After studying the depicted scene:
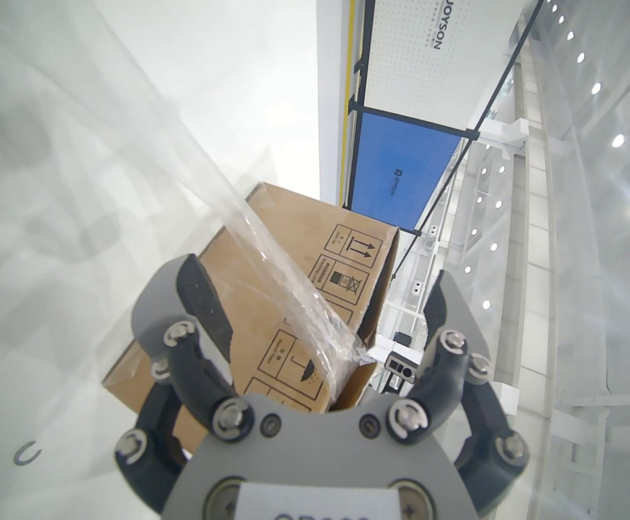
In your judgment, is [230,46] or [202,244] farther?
[202,244]

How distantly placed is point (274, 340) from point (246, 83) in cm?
21.5

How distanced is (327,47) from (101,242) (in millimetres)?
1907

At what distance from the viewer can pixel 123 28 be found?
0.348 ft

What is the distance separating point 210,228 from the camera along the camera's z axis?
226 mm

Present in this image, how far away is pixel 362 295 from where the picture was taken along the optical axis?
7.87 inches

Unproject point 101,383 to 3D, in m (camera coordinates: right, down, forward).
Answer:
(-0.172, 0.096, 0.172)

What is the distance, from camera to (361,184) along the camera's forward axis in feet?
9.984

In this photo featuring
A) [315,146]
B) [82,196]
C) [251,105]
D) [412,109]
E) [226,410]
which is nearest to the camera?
[226,410]

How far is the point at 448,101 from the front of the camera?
6.148 feet

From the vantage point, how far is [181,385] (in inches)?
2.50

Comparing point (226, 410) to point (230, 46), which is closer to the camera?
point (226, 410)

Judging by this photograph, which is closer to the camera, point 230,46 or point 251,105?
point 230,46

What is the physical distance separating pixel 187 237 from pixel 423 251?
23.148 ft

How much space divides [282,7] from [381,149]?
2.603 m

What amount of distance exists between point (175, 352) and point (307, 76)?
31.8 cm

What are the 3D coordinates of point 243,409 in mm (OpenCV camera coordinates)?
(-20, 38, 58)

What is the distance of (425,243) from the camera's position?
21.552 feet

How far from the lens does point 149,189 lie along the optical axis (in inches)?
6.14

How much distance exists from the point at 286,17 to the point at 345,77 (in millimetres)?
2104

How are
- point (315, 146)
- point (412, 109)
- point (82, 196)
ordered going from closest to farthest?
point (82, 196)
point (315, 146)
point (412, 109)

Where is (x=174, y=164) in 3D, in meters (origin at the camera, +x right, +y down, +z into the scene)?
(-0.105, -0.069, 0.163)

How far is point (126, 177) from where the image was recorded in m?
0.139
